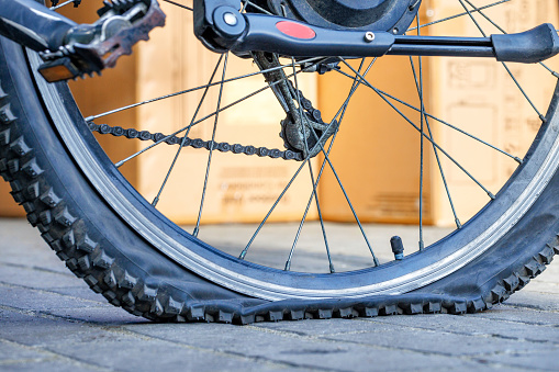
the red sticker on frame major axis length: 0.04 m
larger_object the grey paving stone seen at (x=436, y=342) vs the metal spoke seen at (x=197, y=88): The metal spoke
the red sticker on frame distance to camera: 1.21 m
